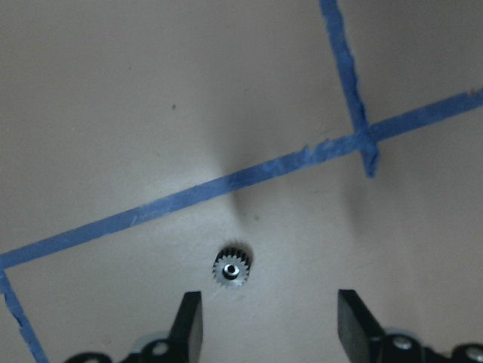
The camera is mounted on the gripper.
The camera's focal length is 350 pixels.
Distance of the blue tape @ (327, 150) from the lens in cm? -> The blue tape @ (327, 150) sits about 19.3 centimeters away.
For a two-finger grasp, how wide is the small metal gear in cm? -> Somewhere near 2.1 centimeters.
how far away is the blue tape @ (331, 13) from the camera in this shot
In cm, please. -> The depth is 17.9 centimeters.
